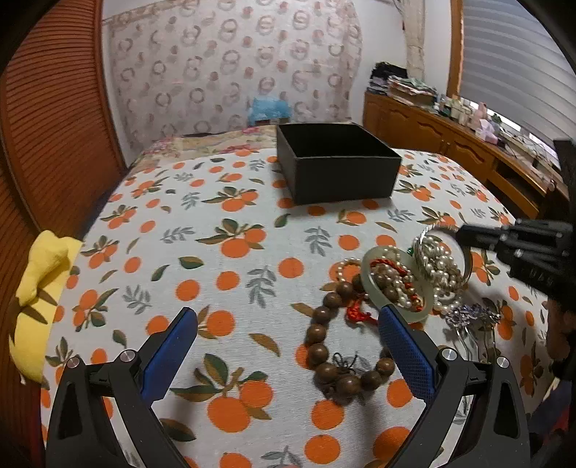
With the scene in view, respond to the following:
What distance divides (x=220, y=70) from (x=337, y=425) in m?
2.179

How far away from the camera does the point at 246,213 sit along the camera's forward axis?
235 millimetres

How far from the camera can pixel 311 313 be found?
0.502 feet

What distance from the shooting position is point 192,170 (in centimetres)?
31.4

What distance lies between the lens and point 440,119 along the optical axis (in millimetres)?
1136

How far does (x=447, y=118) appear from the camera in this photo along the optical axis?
4.081 ft

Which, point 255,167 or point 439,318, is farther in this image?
point 255,167

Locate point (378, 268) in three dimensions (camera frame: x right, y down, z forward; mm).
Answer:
(71, 27, 165)

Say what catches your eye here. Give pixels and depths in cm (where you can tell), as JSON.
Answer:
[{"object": "black box", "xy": [343, 176], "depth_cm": 22.6}, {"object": "bed", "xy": [216, 274], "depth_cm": 17.8}, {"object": "wooden bead bracelet", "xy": [341, 347]}]

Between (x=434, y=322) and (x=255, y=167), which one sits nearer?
(x=434, y=322)

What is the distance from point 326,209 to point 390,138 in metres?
1.918

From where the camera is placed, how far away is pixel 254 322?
0.482 feet

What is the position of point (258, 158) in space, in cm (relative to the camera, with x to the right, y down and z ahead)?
(-4.6, -11.8, 33.4)

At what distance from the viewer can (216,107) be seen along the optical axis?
172.6 cm

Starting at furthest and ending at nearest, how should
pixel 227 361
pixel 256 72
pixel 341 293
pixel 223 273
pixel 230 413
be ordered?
pixel 256 72 > pixel 223 273 > pixel 341 293 > pixel 227 361 > pixel 230 413

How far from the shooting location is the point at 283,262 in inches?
7.36

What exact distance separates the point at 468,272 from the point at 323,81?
216.5cm

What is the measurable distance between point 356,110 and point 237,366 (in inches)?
96.24
